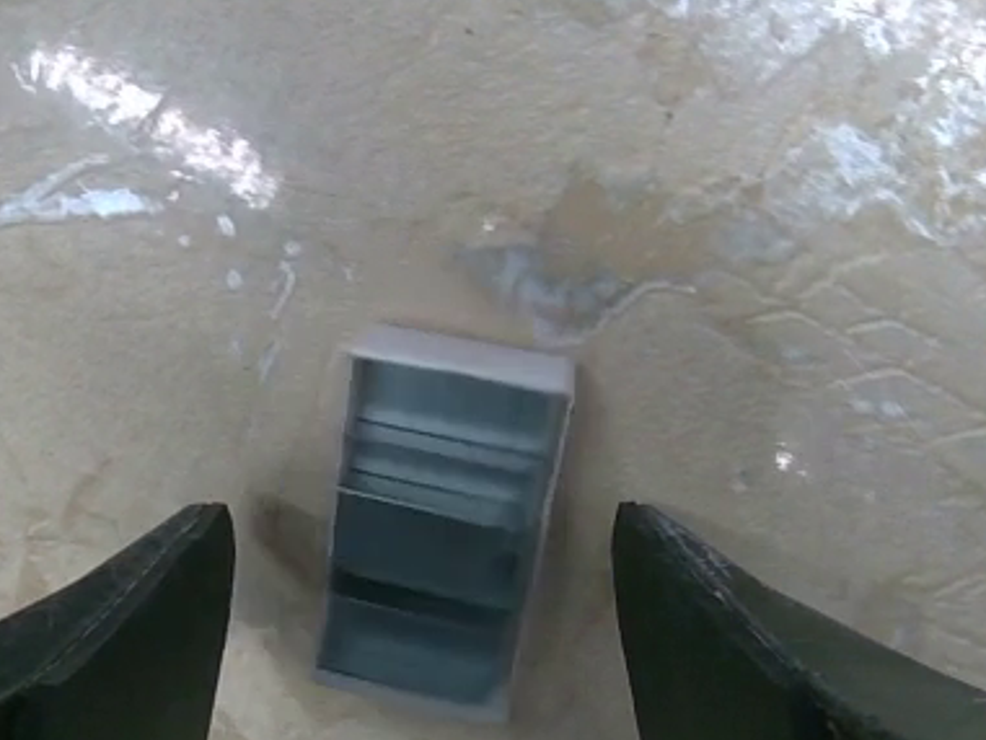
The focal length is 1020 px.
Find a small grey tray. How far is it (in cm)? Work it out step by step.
Position in the image: (451, 448)
Opposite edges: (335, 504), (542, 541)
Size in pixels = sqrt((542 - 335)^2 + (541 - 504)^2) = 210 px
Real size ≈ 3.1 cm
Distance = focal length * real size / size in pixels = 1020 * 3.1 / 210 = 15.1 cm
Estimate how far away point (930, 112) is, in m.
0.13
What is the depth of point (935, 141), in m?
0.13
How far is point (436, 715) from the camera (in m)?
0.17
